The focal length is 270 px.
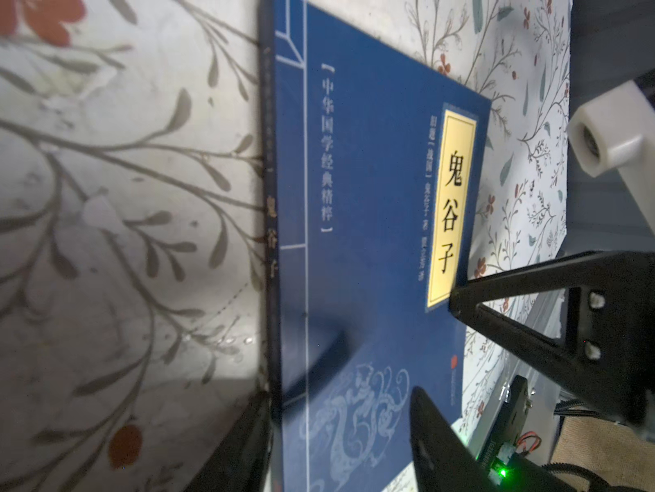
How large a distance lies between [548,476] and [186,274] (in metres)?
0.346

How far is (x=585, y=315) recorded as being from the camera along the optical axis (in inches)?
4.51

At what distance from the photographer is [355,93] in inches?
3.63

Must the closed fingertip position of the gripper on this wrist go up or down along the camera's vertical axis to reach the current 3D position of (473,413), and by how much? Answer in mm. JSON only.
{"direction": "down", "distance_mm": 84}

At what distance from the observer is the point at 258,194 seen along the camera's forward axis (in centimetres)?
8.6

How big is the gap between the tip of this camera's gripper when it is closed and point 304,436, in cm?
1.7

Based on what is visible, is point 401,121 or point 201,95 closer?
point 201,95

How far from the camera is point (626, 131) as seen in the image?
0.387ft

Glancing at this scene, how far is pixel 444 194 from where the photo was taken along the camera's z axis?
0.139 meters

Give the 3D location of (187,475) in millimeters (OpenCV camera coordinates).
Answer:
(-41, 64, 84)

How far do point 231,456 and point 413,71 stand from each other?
133 mm

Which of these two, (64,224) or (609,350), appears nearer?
(64,224)

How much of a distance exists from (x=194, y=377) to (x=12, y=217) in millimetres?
53

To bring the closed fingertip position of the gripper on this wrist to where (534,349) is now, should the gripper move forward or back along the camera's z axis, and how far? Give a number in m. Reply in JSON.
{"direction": "forward", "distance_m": 0.032}

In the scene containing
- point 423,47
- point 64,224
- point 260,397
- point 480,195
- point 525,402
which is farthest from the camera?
point 525,402

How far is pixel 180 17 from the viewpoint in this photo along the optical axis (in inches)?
2.67

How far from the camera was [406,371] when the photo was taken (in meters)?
0.137

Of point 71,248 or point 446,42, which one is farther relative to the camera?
point 446,42

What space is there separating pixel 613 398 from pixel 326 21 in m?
0.168

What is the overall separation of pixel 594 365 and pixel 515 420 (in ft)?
0.793

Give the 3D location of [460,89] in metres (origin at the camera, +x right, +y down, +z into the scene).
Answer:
(0.067, -0.073, 0.135)

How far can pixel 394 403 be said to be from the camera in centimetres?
13.1

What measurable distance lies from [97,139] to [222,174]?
0.027 metres

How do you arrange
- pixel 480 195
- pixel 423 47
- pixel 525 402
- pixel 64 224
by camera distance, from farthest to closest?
pixel 525 402
pixel 480 195
pixel 423 47
pixel 64 224

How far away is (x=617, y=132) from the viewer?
12.0 cm

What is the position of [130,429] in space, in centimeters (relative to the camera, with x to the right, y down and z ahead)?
(-5.0, 4.4, 7.3)

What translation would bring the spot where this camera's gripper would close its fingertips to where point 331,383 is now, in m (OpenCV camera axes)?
(-0.002, -0.003, 0.006)
